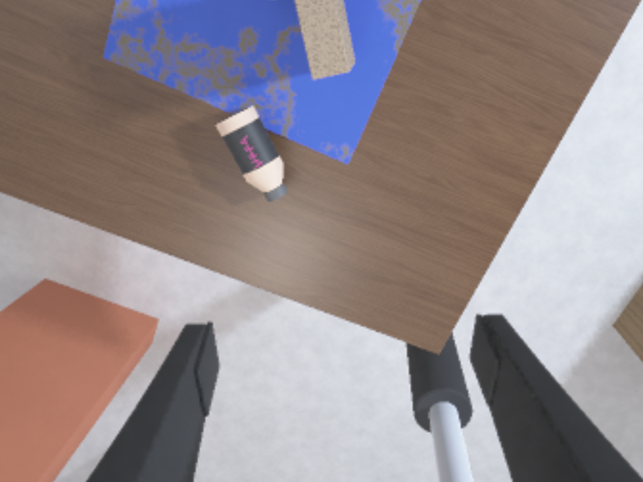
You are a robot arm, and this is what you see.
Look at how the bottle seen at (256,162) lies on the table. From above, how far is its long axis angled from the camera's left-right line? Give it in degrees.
64

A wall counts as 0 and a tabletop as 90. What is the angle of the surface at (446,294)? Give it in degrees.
90

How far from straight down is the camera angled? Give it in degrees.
23

